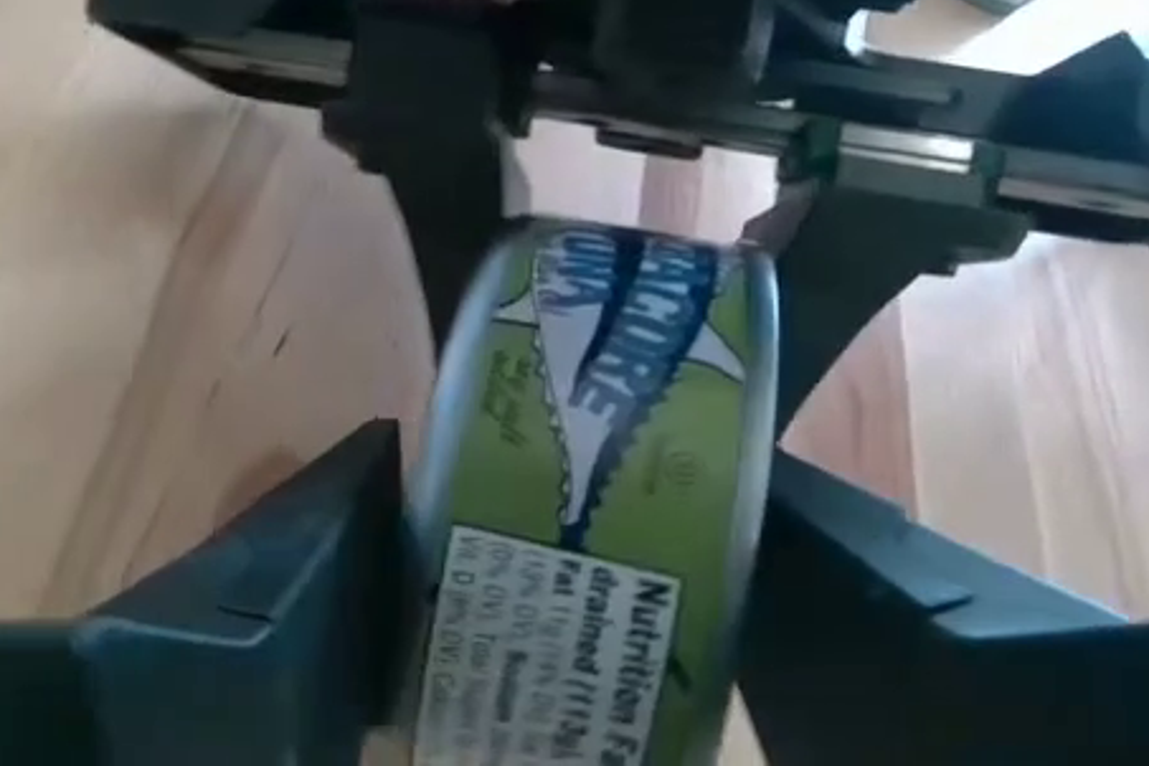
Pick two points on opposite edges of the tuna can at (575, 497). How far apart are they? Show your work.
True span ~ 3.3 cm
Endpoints: (411, 490), (761, 505)
Apparent span = sqrt((761 - 411)**2 + (505 - 490)**2) = 350 px
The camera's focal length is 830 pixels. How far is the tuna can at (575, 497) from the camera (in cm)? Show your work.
Depth = focal length * true span / apparent span = 830 * 3.3 / 350 = 7.8 cm
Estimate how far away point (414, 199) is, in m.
0.125
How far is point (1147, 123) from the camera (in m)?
0.100
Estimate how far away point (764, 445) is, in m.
0.079
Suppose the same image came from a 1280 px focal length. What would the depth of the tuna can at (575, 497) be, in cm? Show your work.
Depth = focal length * true span / apparent span = 1280 * 3.3 / 350 = 12.1 cm
